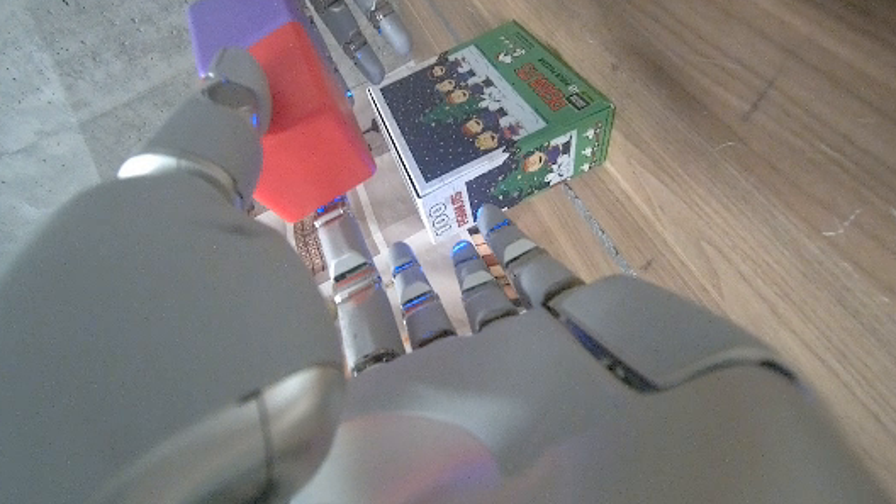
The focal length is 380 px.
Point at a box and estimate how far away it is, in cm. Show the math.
Location: (494, 117)
Opposite edges: (400, 167), (584, 82)
Span in pixels = √((584 - 400)² + (167 - 82)²) = 203 px
Real span ≈ 15.1 cm
Distance = focal length · real span / span in pixels = 380 · 15.1 / 203 = 28.3 cm
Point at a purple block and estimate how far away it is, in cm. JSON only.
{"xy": [235, 17], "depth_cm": 13.8}
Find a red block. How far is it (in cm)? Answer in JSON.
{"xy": [318, 156], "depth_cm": 12.9}
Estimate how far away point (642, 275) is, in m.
0.319
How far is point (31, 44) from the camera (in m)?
0.660
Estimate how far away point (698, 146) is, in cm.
21.3
